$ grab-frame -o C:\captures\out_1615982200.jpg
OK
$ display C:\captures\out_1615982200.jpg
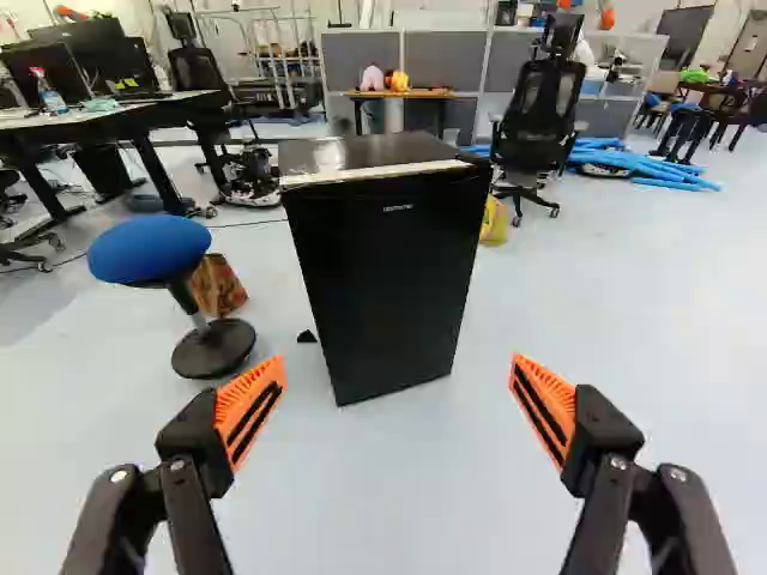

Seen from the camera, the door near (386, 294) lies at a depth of 75.0cm.
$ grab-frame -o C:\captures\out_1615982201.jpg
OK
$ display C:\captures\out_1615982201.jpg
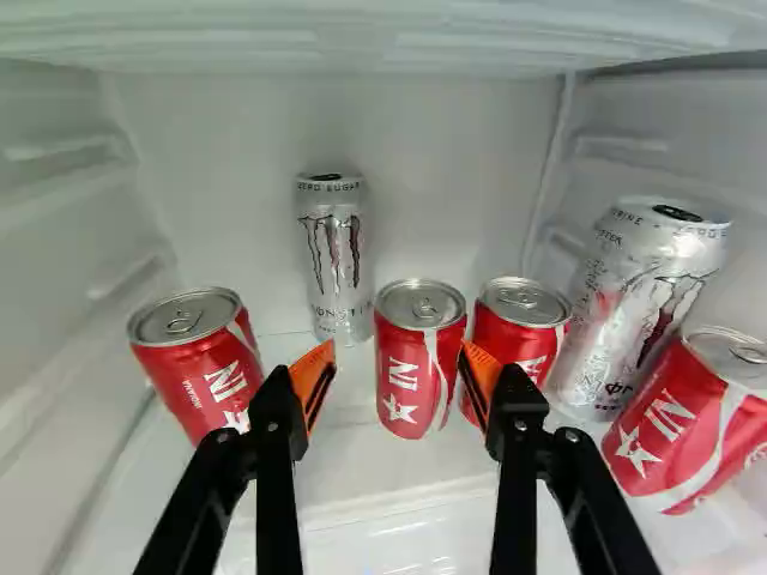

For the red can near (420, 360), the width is 5.0cm.
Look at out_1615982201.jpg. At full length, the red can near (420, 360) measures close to 10.8cm.
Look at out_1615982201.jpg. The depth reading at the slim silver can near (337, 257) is 23.1cm.
